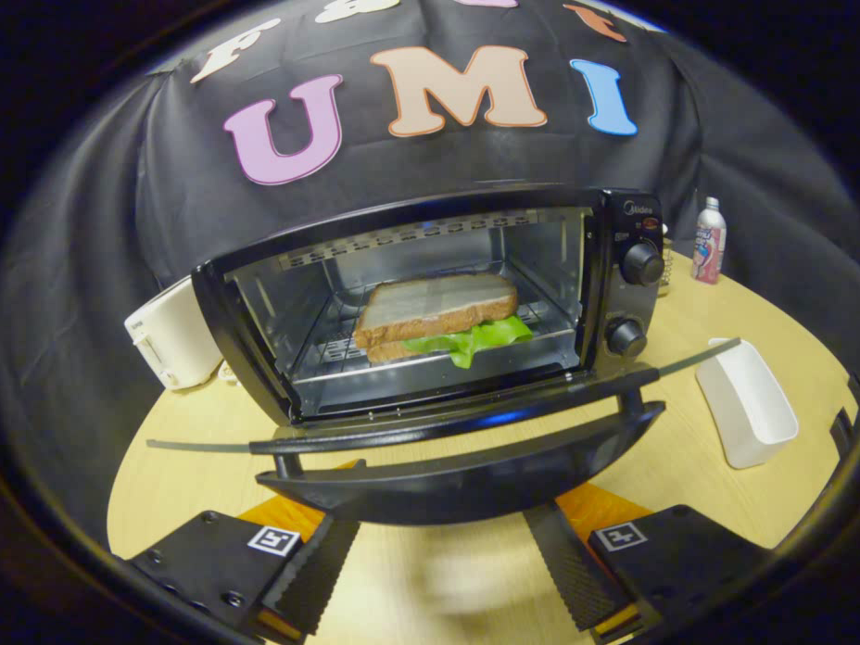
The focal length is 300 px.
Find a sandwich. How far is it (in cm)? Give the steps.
Position in the image: (447, 313)
Edge pixels: (354, 332), (516, 316)
Size in the image = √((516 - 354)² + (332 - 316)²) = 163 px
True size ≈ 11.4 cm
Depth = focal length · true size / size in the image = 300 · 11.4 / 163 = 21.0 cm
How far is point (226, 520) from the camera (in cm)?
6.2
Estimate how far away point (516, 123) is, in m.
0.471
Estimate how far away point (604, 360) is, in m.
0.239
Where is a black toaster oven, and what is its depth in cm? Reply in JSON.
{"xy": [571, 239], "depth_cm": 20.6}
